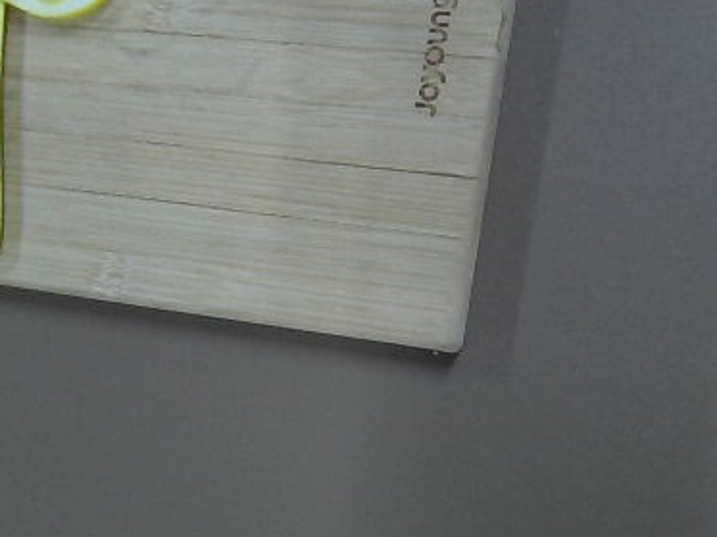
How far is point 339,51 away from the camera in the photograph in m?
0.35

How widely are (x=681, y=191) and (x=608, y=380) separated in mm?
74

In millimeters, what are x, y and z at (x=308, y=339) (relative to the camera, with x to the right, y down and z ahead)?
(-20, 28, 356)

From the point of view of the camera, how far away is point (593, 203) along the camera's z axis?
0.33 m

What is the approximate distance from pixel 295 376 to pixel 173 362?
0.05 metres

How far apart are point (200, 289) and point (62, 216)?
0.228ft

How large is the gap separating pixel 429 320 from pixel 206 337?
0.325ft

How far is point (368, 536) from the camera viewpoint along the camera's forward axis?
33.7 cm

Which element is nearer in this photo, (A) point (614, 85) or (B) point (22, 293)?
(A) point (614, 85)

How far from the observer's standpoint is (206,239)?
0.36 meters

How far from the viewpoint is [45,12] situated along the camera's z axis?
38.3 centimetres

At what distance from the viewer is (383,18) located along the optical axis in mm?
345

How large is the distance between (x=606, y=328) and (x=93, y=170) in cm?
21.5

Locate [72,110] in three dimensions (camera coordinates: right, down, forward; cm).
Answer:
(-11.6, -6.4, 38.4)

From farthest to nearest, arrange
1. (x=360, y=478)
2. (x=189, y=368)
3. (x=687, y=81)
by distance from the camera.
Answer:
1. (x=189, y=368)
2. (x=360, y=478)
3. (x=687, y=81)

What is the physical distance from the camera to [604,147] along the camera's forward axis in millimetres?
327

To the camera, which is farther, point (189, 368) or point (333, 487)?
point (189, 368)

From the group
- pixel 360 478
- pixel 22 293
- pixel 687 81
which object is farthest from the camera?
pixel 22 293

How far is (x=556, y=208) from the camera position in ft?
1.08

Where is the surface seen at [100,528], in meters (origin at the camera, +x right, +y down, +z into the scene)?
(-0.106, 0.107, 0.374)

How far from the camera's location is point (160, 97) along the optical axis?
0.37 m

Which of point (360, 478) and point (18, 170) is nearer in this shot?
point (360, 478)

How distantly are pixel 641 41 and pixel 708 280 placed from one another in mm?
93
